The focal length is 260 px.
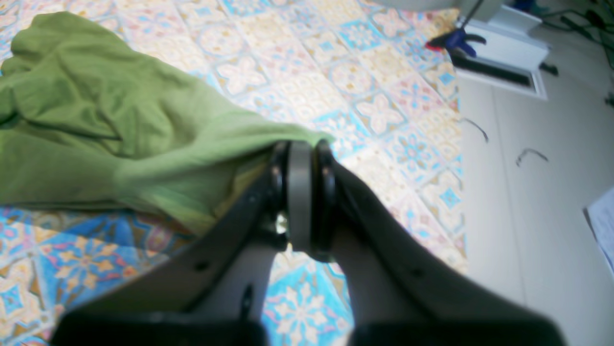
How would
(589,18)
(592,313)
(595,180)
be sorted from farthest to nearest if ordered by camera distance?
(589,18), (595,180), (592,313)

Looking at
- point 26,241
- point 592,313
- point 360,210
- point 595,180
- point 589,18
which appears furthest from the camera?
point 589,18

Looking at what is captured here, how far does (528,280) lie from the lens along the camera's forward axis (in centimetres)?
36.3

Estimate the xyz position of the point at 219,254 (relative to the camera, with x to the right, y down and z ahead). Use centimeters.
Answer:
(-2.1, 1.9, 6.2)

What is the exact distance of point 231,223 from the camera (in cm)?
7.3

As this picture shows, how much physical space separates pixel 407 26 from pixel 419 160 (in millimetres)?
344

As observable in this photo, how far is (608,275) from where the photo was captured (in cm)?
38.8

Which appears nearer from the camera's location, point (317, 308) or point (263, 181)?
point (263, 181)

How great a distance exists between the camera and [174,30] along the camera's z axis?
46.4 cm

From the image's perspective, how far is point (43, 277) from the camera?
275 millimetres

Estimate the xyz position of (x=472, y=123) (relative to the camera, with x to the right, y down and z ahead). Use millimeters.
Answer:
(300, -92, 477)

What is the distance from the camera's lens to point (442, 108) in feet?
1.577

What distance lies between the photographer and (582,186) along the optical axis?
45.8 cm

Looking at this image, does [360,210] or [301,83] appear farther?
[301,83]

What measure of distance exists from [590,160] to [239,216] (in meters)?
0.696

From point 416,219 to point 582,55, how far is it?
28.07 inches

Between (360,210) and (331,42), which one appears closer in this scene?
(360,210)

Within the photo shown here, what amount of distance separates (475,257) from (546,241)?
13.5 centimetres

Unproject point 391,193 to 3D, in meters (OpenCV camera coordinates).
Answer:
(0.122, 0.029, 0.386)

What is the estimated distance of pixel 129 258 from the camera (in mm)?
296

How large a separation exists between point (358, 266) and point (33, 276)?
14.68 inches

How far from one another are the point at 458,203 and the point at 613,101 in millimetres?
554

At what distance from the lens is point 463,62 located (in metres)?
0.554
